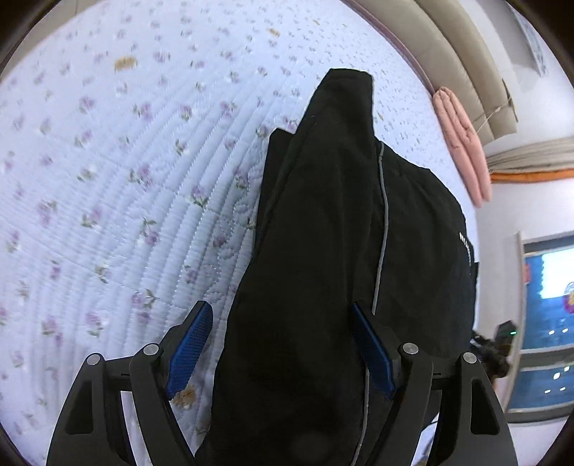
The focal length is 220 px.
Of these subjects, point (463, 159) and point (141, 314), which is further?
point (463, 159)

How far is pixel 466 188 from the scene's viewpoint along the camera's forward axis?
3.070 feet

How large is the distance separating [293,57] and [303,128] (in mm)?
213

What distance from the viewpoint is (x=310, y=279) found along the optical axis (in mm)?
111

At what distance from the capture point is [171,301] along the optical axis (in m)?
0.129

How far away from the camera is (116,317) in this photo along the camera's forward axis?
106 mm

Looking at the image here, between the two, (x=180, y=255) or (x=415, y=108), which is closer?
(x=180, y=255)

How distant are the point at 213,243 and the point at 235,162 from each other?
6.9 centimetres

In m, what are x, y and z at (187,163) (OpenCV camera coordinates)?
(-0.072, -0.060, 0.147)

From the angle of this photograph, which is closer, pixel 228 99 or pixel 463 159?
pixel 228 99

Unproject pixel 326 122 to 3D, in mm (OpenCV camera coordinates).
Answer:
(30, -85, 136)

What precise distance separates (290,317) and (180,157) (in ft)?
0.443

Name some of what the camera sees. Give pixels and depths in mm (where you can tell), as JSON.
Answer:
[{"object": "floral quilt", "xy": [126, 179], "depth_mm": 121}, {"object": "folded pink blanket", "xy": [463, 143]}, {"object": "window", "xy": [549, 305]}, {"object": "black garment", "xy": [341, 233]}, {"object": "beige headboard", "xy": [448, 54]}]

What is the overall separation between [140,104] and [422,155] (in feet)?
1.963

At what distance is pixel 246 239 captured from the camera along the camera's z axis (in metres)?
0.166

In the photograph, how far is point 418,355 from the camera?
0.064 m

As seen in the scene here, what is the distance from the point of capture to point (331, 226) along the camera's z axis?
121 mm

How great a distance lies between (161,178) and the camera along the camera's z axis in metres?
0.136
